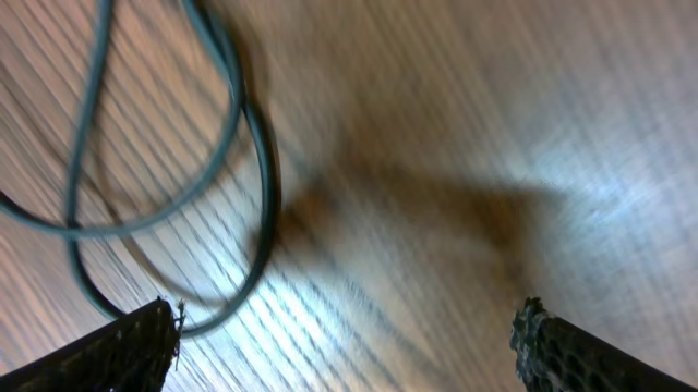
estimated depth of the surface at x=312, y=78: 9.8 centimetres
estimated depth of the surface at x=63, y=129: 11.8 centimetres
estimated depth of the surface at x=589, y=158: 8.9 centimetres
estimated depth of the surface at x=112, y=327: 7.6 centimetres
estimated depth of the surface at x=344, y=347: 11.6 centimetres
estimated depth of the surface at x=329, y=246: 10.8 centimetres
